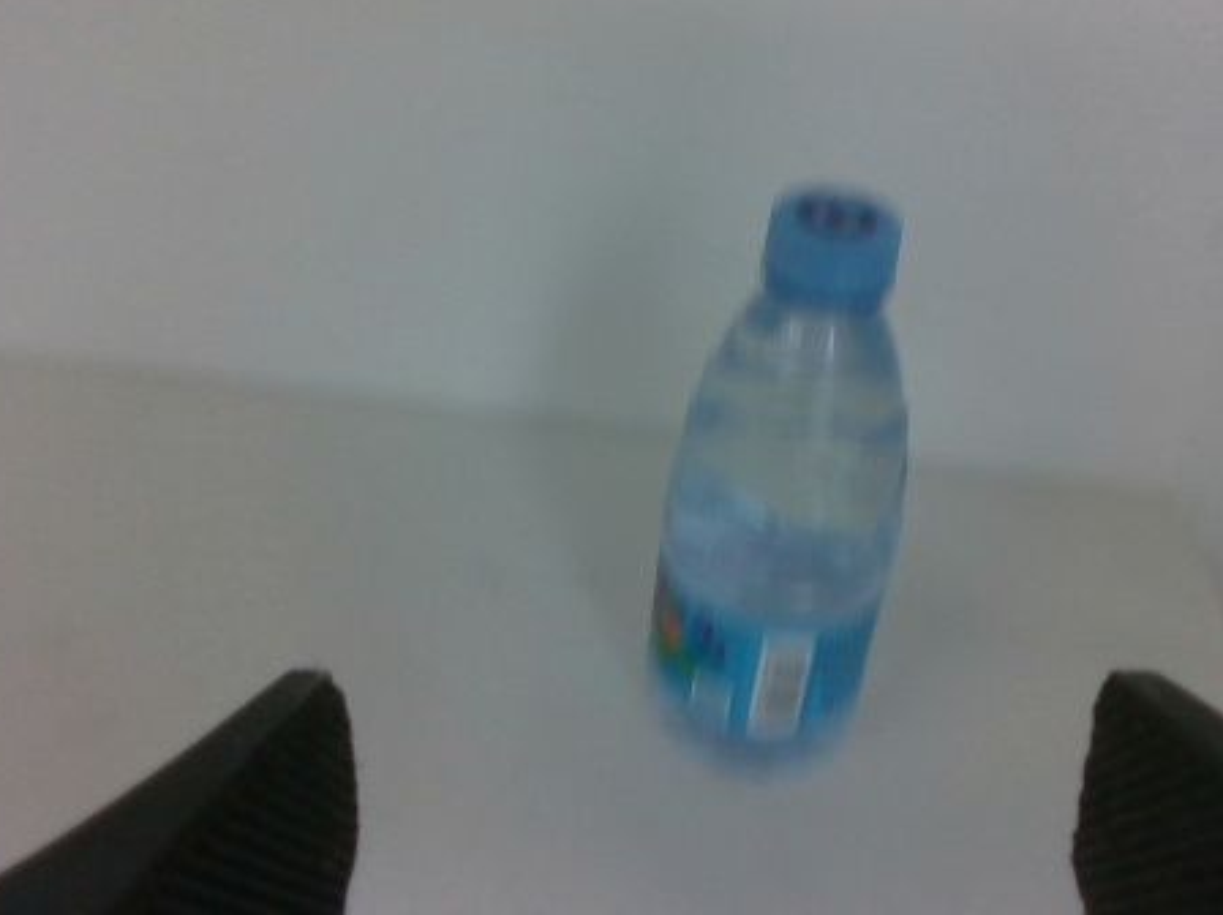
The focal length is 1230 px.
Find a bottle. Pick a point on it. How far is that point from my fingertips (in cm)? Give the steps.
Where the fingertips would meet: at (717, 763), depth ≈ 11.9 cm
Bottle: at (796, 529), depth ≈ 31.6 cm
Forward = object depth − fingertip depth = 31.6 − 11.9 = 19.7 cm
Right of the fingertips ≈ 3.3 cm
Down from the fingertips ≈ -0.7 cm
Total distance = √(forward² + right² + down²) = √(19.7² + 3.3² + (-0.7)²) = 20.0 cm
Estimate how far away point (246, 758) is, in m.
0.097
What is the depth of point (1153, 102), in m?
0.412
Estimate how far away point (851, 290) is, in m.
0.292
